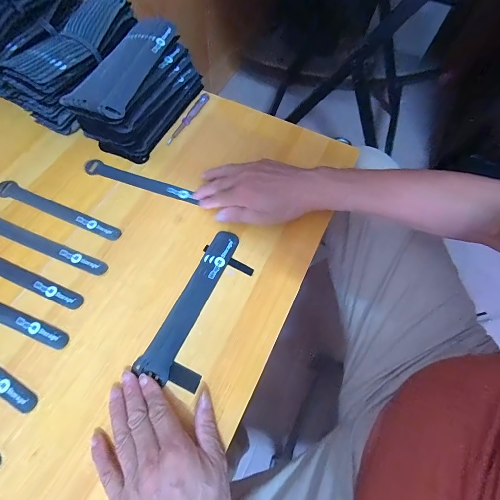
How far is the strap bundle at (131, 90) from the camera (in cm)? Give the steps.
Edges: (179, 36), (83, 133)
Real size: about 20.8 cm
Size in pixels = sqrt((179 - 83)^2 + (133 - 36)^2) = 136 px
Focal length: about 310 px
Distance from the camera = focal length * real size / size in pixels = 310 * 20.8 / 136 = 47.4 cm
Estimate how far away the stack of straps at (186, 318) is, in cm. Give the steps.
Edges: (227, 232), (161, 385)
Real size: about 20.5 cm
Size in pixels = sqrt((227 - 161)^2 + (385 - 232)^2) = 167 px
Distance from the camera = focal length * real size / size in pixels = 310 * 20.5 / 167 = 38.1 cm
